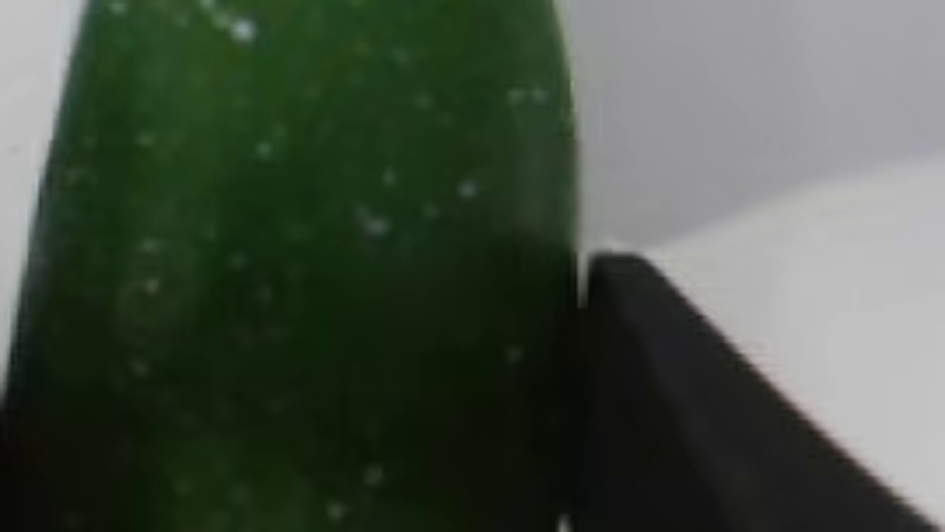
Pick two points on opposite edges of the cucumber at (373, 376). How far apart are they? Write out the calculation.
Real size ≈ 3.7 cm
Endpoints: (18, 329), (566, 403)
Size in pixels = √((566 - 18)² + (403 - 329)²) = 553 px
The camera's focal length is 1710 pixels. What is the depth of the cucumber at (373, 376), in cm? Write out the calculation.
Distance from the camera = focal length · real size / size in pixels = 1710 · 3.7 / 553 = 11.4 cm
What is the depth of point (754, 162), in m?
0.139
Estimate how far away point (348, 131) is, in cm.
10.9
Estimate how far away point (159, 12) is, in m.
0.114
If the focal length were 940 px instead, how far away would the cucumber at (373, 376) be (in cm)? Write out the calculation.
Distance from the camera = focal length · real size / size in pixels = 940 · 3.7 / 553 = 6.3 cm
